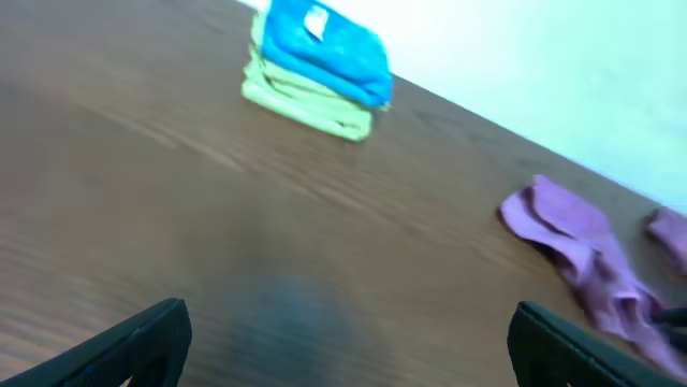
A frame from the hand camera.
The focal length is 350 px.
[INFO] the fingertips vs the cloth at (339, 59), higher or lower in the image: Lower
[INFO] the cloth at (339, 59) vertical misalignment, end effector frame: Up by 4cm
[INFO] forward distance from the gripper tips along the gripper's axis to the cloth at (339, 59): 32cm
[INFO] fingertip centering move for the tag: Left by 3cm, up by 7cm
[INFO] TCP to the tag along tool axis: 33cm
